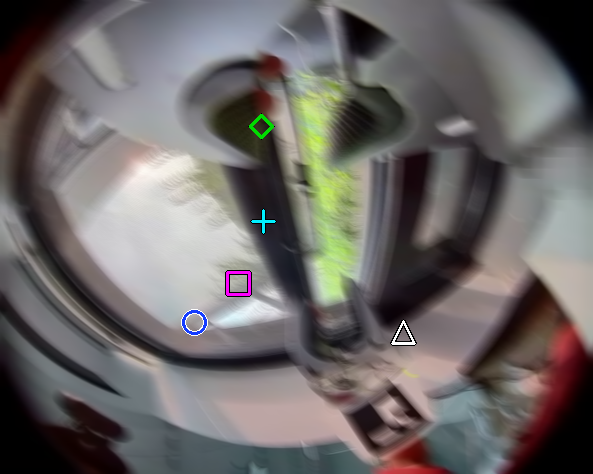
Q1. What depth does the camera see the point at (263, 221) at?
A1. 4.7 in.

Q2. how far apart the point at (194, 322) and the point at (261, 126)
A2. 26.3 in.

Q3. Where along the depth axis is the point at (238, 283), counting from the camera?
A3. 19.9 in.

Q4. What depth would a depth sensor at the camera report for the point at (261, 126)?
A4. 3.5 in.

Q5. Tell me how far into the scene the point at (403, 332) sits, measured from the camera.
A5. 12.0 in.

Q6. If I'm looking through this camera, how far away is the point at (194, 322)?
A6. 17.1 in.

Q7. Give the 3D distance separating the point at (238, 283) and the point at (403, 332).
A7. 22.9 in.

